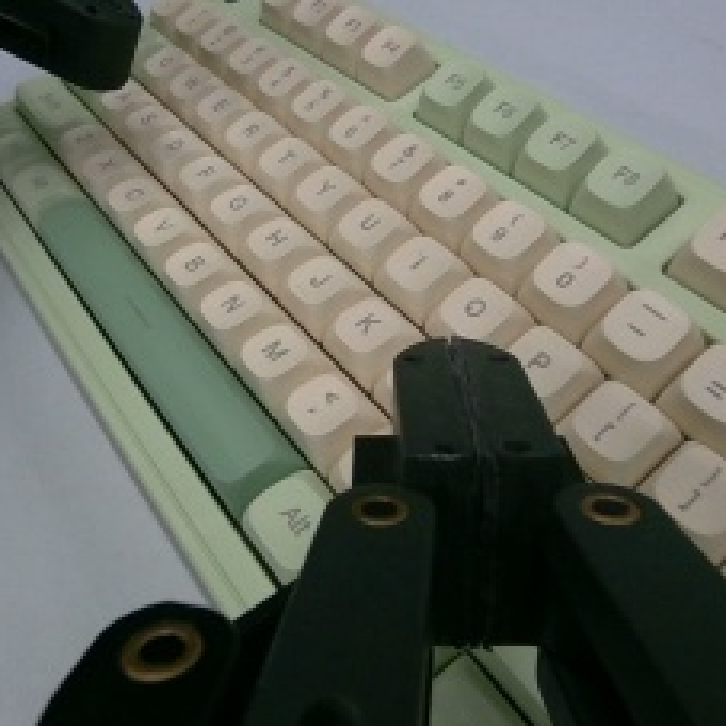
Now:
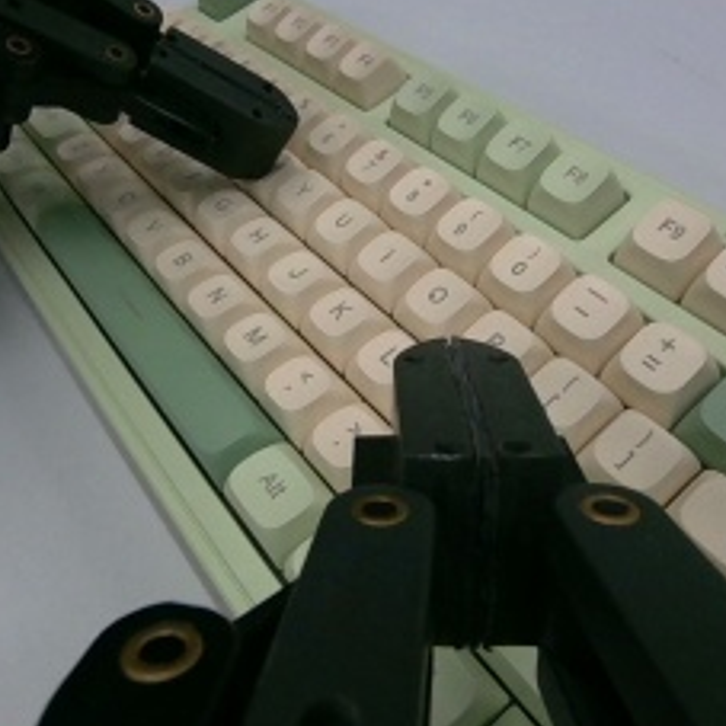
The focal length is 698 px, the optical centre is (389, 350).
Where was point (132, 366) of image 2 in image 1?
[141, 380]
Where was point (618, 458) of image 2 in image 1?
[682, 499]
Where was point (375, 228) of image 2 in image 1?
[405, 232]
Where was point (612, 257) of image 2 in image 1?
[666, 268]
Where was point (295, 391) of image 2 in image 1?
[320, 414]
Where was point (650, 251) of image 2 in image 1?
[712, 263]
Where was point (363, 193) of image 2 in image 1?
[390, 193]
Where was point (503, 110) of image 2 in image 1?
[544, 103]
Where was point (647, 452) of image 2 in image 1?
[715, 492]
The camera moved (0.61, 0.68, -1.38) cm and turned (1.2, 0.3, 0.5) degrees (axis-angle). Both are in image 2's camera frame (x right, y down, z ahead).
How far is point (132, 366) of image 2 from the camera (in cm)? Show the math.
In image 1: (141, 380)
Lens distortion: small
Without the rotation = (141, 380) rotated by (-1.2, -0.3, -0.5) degrees = (137, 397)
Shift in y = 397 − 366 = 31 px
Pixels from centre = 397 − 350 = 47 px
Depth = (focal length × move down − pixels from centre × move ahead) ÷ shift = (698 × 0.68 − 47 × (-1.38)) ÷ 31 = (474.64 − (-64.86)) ÷ 31 = 539.5 ÷ 31 = 17.4 cm
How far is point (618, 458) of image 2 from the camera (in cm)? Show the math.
In image 1: (682, 499)
Lens distortion: small
Without the rotation = (682, 499) rotated by (-1.2, -0.3, -0.5) degrees = (680, 511)
Shift in x = 680 − 618 = 62 px
Pixels from centre = 680 − 389 = 291 px
Depth = (focal length × move right − pixels from centre × move ahead) ÷ shift = (698 × 0.61 − 291 × (-1.38)) ÷ 62 = (425.78 − (-401.58)) ÷ 62 = 827.36 ÷ 62 = 13.3 cm
